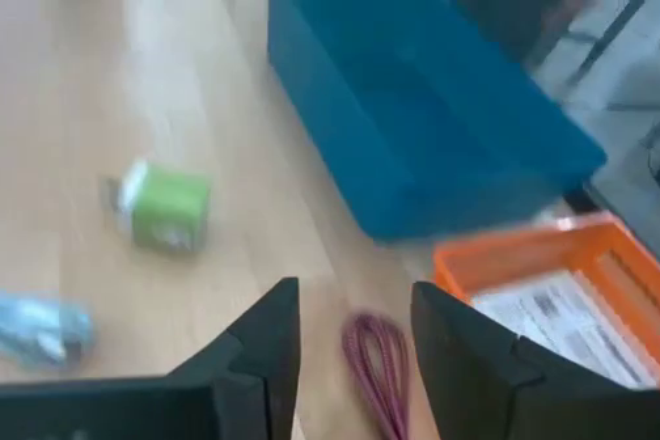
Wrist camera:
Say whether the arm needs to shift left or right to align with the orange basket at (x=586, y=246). right
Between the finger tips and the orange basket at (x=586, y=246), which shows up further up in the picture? the orange basket at (x=586, y=246)
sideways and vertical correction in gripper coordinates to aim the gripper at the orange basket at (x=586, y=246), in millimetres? right 155 mm / down 50 mm
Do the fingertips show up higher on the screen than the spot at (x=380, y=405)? yes
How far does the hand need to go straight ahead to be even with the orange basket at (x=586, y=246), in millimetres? 160 mm
